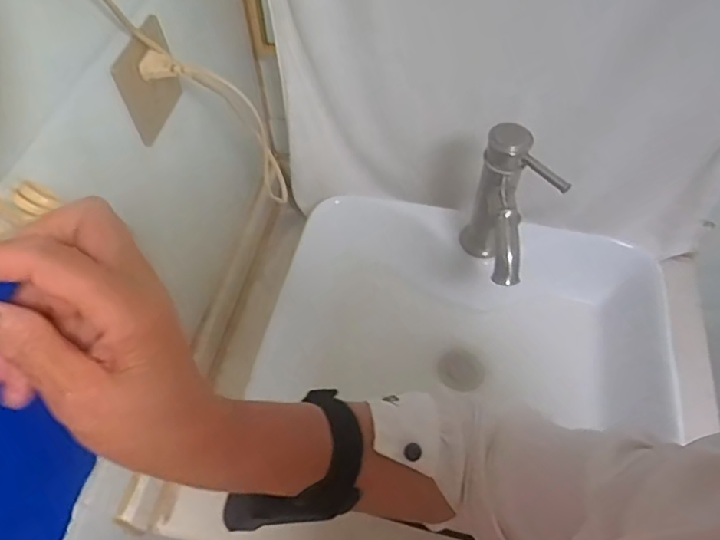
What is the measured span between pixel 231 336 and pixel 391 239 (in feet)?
0.91

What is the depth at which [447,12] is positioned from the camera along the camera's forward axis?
2.175ft

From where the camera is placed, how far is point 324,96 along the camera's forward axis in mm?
758

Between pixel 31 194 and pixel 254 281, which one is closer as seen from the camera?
pixel 31 194

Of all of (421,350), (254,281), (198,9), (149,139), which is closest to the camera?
(149,139)

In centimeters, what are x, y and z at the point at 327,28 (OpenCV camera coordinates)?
(-3.9, -29.6, 67.7)

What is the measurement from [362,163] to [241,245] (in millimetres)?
221

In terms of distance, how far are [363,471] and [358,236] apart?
17.99 inches

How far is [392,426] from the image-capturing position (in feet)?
1.13

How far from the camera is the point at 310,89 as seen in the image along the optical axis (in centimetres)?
74.8

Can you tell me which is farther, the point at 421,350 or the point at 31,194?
the point at 421,350

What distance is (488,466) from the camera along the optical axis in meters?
0.34

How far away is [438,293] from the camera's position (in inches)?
30.53

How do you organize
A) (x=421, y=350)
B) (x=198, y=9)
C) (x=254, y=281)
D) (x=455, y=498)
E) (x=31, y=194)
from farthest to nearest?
(x=254, y=281), (x=421, y=350), (x=198, y=9), (x=455, y=498), (x=31, y=194)

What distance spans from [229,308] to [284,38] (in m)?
0.38

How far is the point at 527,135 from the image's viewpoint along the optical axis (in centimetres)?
57.8

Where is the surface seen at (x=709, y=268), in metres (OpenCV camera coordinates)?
(0.593, -0.002, 0.917)

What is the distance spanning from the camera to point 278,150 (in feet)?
3.02

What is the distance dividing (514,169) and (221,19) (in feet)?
1.38

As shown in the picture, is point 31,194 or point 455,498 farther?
point 455,498

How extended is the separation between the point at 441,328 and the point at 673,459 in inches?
19.56

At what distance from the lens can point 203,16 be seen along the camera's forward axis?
2.242ft

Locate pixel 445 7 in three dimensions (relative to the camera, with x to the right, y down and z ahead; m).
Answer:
(0.103, -0.316, 0.659)
